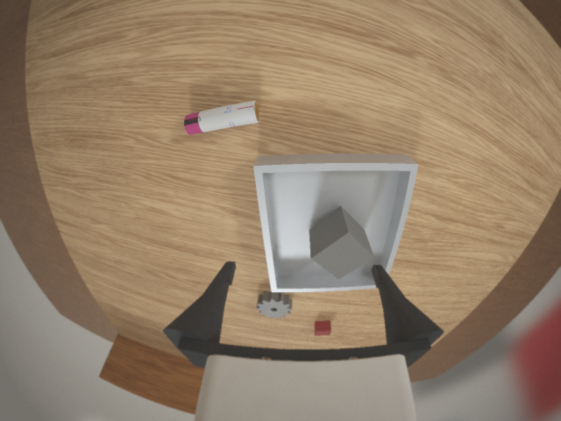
Which lies at a shorter distance from the camera: the battery at [222, 117] or the tray at [322, 197]? Answer: battery
the depth at point [336, 248]? Measure in millimetres. Answer: 227
What's the depth to the block at [339, 244]? Measure in millimetres. Answer: 223
Distance of the block at [339, 244] relative to the tray at [322, 197]? Measure in millimetres. Answer: 57
I'd like the distance from the camera to the gear at [274, 304]. Measure in millimetres. Answer: 339
Q: distance between the battery at [222, 117] and point [336, 248]? Measure in millimetres. Answer: 166
Point [306, 179]: more than 320 mm from the lens or not? (Y/N) Answer: N
Check if point [399, 10] is closer to camera than point [501, 216]. (Y/N) Answer: Y
